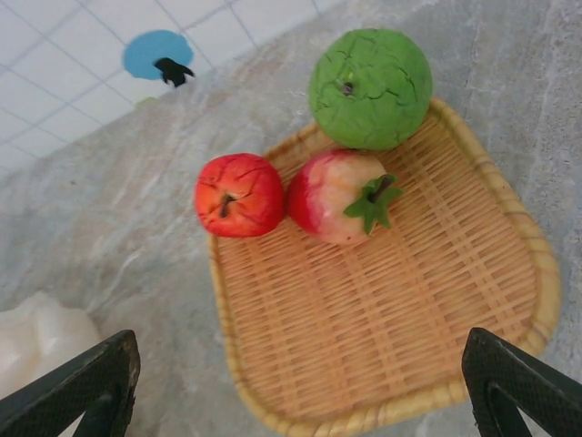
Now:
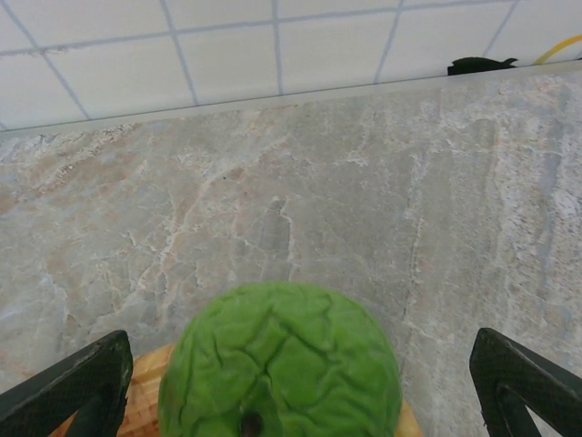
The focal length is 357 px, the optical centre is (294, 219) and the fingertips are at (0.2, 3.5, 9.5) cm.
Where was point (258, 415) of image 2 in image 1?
[350, 83]
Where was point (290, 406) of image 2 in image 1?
[361, 64]
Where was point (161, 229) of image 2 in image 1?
[306, 83]
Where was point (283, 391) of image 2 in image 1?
[358, 60]
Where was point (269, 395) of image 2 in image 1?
[352, 65]
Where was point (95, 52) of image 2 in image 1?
out of view
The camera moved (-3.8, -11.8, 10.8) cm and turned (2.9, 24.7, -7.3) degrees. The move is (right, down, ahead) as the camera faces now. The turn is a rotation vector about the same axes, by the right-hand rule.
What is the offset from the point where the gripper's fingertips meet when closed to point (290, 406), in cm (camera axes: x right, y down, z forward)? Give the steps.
In image 1: (361, 64)
Lens distortion: small
With the camera's turn undone = (361, 64) rotated by (-2.9, -24.7, 7.3) degrees = (223, 85)
Disparity in y = 85 - 406 = -321 px
Pixels from centre = 85 - 219 = -134 px
Depth = (focal length * move down - pixels from centre * move ahead) / disparity = (357 * (-11.8) - (-134) * 10.8) / (-321) = (-4212.6 - (-1447.2)) / (-321) = -2765.4 / (-321) = 8.6 cm
Right of the camera = (x - centre x) * depth / focal length = (290 - 294) * 8.6 / 357 = -0.1 cm
Down from the camera = (y - centre y) * depth / focal length = (406 - 219) * 8.6 / 357 = 4.5 cm
Offset = (right, down, depth) - fingertips = (-0.1, 4.5, 8.6) - (0.2, 3.5, 9.5) = (-0.3, 1.0, -0.9) cm
Between the fingers? yes
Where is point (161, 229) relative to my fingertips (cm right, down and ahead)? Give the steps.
In image 1: (306, 83)
Lens distortion: small
With the camera's turn undone = (306, 83) rotated by (-2.9, -24.7, 7.3) degrees = (164, 87)
Disparity in y = 87 - 229 = -142 px
Pixels from centre = 87 - 219 = -132 px
Depth = (focal length * move down - pixels from centre * move ahead) / disparity = (357 * (-11.8) - (-132) * 10.8) / (-142) = (-4212.6 - (-1425.6)) / (-142) = -2787 / (-142) = 19.6 cm
Right of the camera = (x - centre x) * depth / focal length = (161 - 294) * 19.6 / 357 = -7.3 cm
Down from the camera = (y - centre y) * depth / focal length = (229 - 219) * 19.6 / 357 = 0.5 cm
Offset = (right, down, depth) - fingertips = (-7.3, 0.5, 19.6) - (0.2, 3.5, 9.5) = (-7.5, -3.0, 10.1) cm
Between the fingers? no
